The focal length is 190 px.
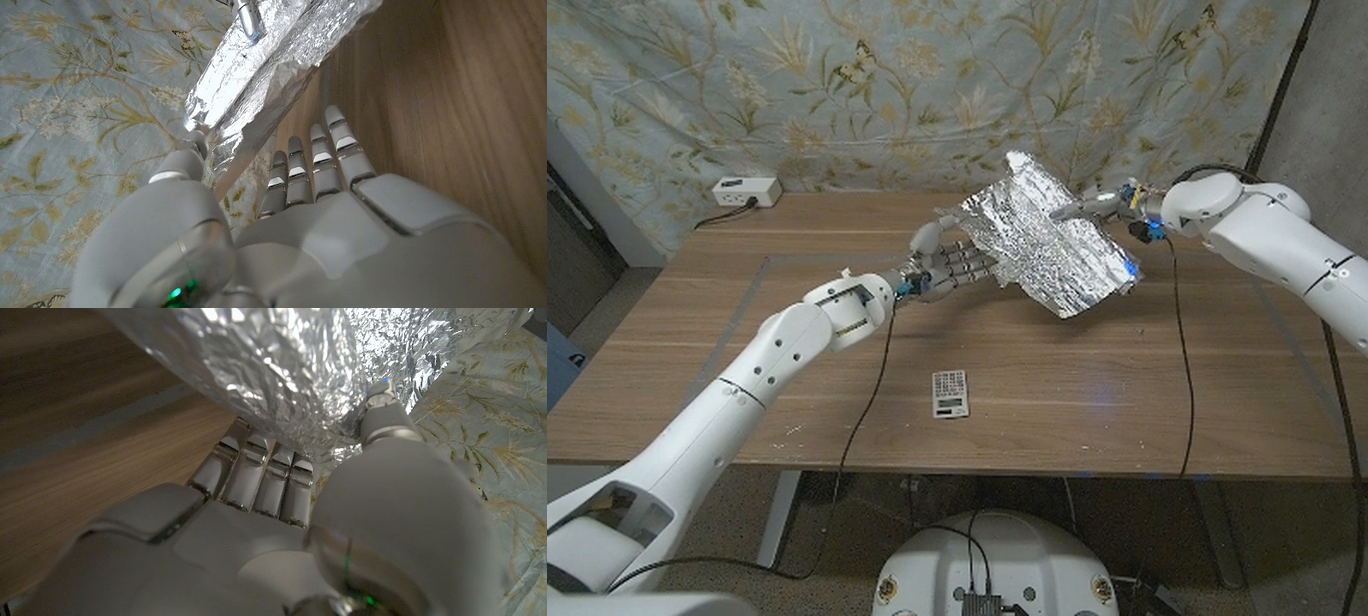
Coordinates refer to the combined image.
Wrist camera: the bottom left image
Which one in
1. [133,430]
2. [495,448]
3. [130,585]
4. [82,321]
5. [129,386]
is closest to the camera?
[130,585]

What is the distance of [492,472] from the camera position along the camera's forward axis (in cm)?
42.6

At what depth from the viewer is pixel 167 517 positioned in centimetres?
6.3

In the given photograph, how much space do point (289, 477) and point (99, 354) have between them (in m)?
0.197

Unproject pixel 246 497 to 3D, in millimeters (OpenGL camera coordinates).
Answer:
(-17, -15, -104)

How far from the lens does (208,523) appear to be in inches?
2.66

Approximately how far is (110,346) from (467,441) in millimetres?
689

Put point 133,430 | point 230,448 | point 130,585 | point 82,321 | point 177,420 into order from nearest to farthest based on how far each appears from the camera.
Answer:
point 130,585 → point 230,448 → point 82,321 → point 133,430 → point 177,420

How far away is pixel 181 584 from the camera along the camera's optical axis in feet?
0.158

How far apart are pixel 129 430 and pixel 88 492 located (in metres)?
0.115

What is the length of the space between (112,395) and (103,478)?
0.129 m

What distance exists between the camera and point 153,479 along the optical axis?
0.327 metres

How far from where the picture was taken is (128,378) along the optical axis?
193 mm

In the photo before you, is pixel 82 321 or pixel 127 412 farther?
pixel 127 412

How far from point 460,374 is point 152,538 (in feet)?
3.186

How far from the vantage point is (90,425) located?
0.671 ft

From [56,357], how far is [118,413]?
6.5 centimetres

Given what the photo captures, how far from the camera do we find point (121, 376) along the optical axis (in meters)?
0.188

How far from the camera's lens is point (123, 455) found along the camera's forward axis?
25.5cm

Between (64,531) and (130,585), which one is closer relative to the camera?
(130,585)

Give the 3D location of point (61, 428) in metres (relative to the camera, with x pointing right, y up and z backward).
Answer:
(-0.217, 0.037, -0.191)

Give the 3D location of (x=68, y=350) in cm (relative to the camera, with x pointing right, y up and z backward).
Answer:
(-16.9, 8.9, -15.4)

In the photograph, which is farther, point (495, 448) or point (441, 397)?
point (441, 397)
